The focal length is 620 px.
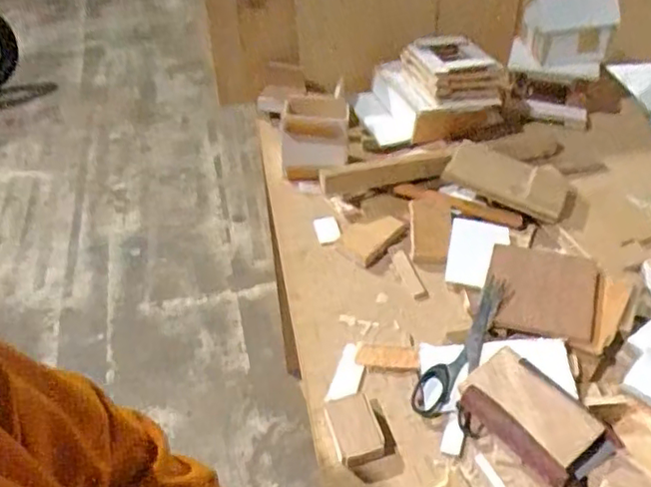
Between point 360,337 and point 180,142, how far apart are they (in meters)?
1.44

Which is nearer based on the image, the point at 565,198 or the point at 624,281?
the point at 624,281

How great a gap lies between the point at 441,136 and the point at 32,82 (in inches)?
69.69

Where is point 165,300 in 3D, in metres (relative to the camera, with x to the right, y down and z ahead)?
(-0.417, 0.149, 1.619)

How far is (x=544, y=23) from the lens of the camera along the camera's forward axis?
2.414ft

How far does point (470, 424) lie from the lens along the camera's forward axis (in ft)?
1.74

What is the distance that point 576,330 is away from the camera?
0.57 meters

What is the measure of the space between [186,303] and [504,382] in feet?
3.94

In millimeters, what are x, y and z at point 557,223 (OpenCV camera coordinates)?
(248, -22, 664)

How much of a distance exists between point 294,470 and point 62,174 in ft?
4.05

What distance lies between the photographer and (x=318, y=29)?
972 mm

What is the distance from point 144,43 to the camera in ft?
7.11

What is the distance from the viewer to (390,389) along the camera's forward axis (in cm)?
56.7

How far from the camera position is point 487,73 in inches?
28.51

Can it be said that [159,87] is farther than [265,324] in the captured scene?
Yes

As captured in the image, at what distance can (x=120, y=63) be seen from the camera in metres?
2.20

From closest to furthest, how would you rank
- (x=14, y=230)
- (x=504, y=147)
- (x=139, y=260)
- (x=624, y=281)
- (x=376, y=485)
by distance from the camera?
1. (x=376, y=485)
2. (x=624, y=281)
3. (x=504, y=147)
4. (x=139, y=260)
5. (x=14, y=230)

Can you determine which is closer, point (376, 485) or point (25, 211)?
point (376, 485)

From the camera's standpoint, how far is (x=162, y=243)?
1.82m

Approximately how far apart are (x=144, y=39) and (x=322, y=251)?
176.0 centimetres

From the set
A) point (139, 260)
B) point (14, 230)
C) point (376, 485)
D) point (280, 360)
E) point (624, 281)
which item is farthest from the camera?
point (14, 230)

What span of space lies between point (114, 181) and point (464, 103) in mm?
1446

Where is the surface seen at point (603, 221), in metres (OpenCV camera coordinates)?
(0.303, -0.024, 0.677)
